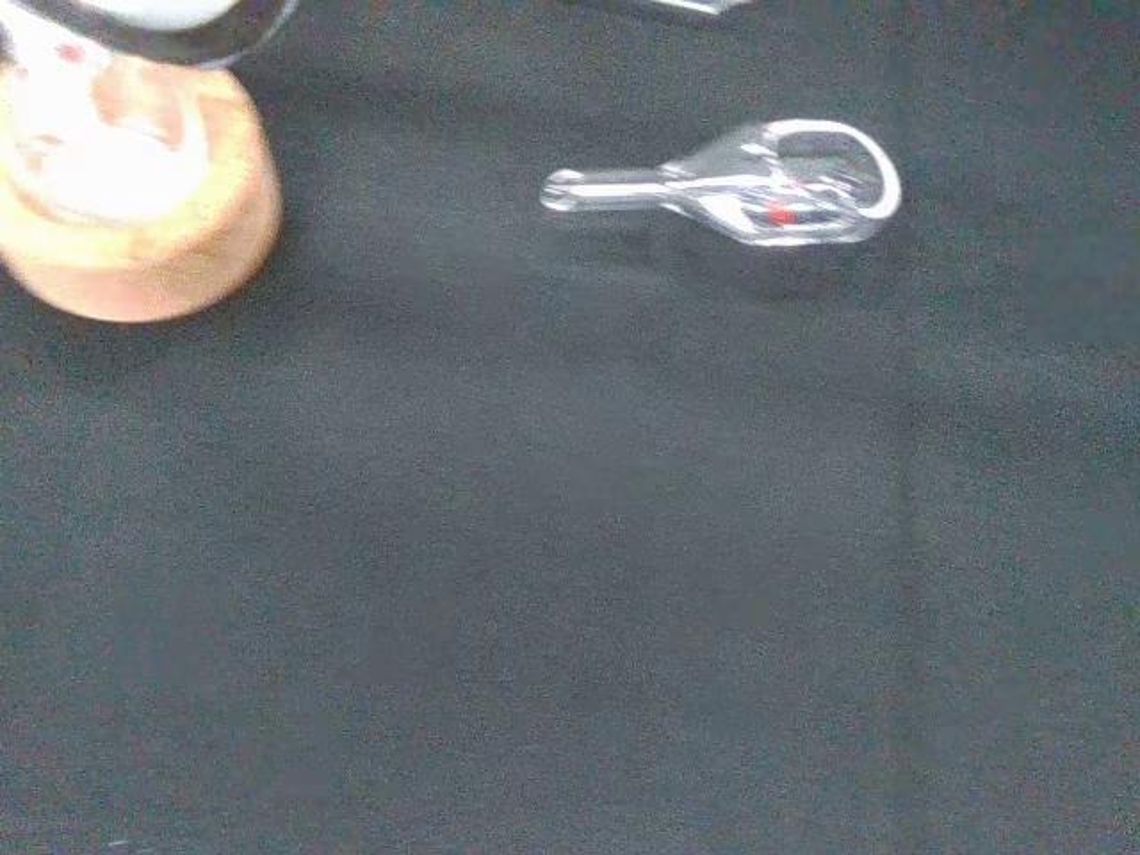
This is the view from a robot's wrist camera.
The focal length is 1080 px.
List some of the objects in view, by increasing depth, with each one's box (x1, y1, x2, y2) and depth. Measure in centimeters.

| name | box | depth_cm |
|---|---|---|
| round wooden stand | [0, 69, 281, 322] | 30.0 |
| clear glass vessel | [542, 119, 901, 248] | 34.7 |

